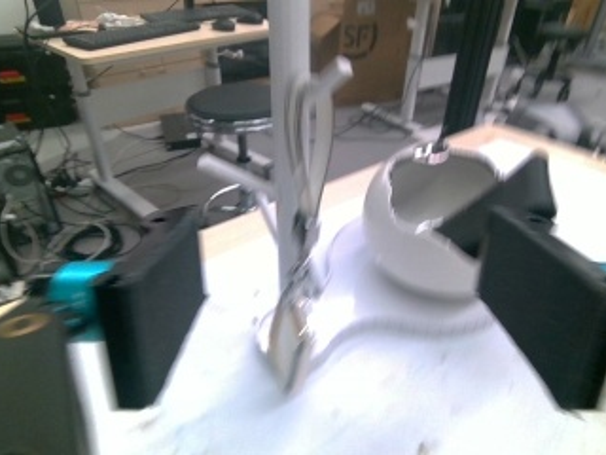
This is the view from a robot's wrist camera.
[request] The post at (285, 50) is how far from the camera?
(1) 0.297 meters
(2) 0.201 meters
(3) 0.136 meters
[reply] 2
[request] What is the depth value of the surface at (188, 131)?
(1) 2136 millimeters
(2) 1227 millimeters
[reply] 1
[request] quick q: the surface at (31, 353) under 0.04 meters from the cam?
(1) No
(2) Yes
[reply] 1
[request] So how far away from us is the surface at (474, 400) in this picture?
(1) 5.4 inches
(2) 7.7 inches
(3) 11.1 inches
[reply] 3
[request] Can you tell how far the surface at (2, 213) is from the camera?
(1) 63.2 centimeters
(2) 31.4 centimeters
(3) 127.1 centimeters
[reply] 3
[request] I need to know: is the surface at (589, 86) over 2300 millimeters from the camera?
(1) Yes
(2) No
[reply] 1
